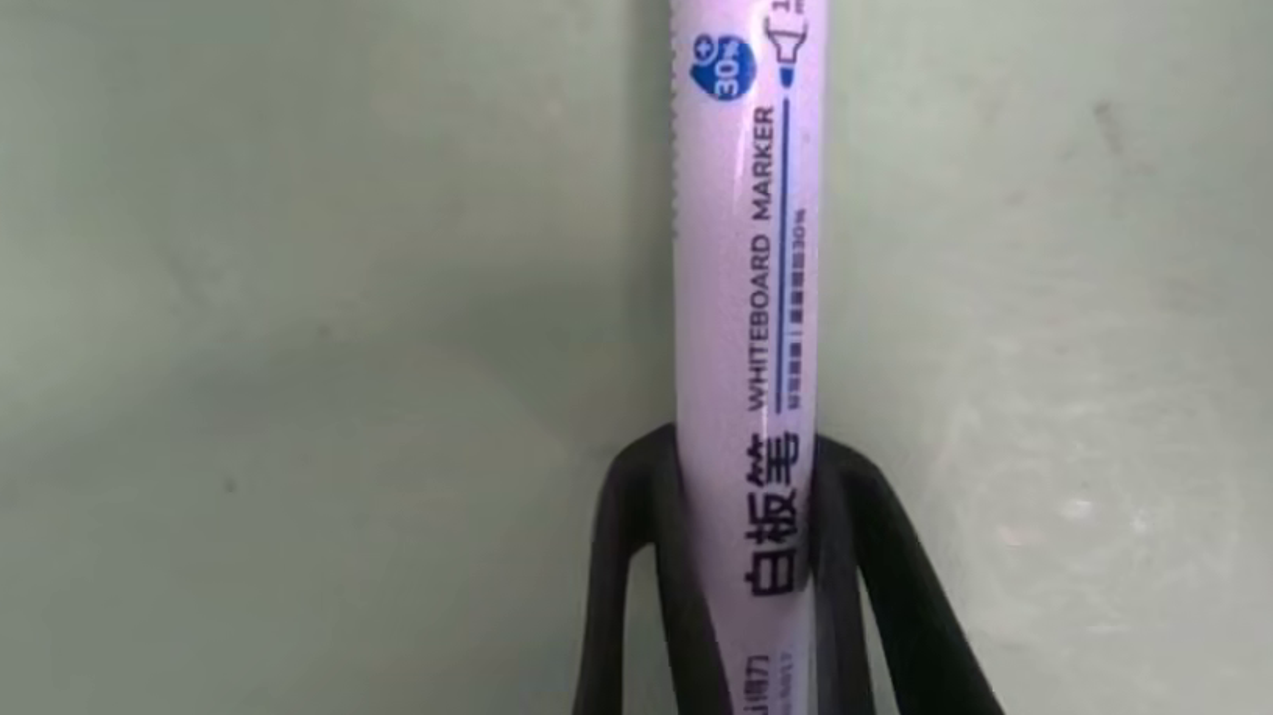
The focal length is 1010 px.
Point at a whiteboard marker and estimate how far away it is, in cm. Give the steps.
Location: (745, 302)
Endpoints: (679, 451), (814, 451)
Size in pixels = 814 - 679 = 135 px
Real size ≈ 1.4 cm
Distance = focal length · real size / size in pixels = 1010 · 1.4 / 135 = 10.5 cm
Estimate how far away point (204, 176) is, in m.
0.111
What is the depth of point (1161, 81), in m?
0.110
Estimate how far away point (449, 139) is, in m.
0.110
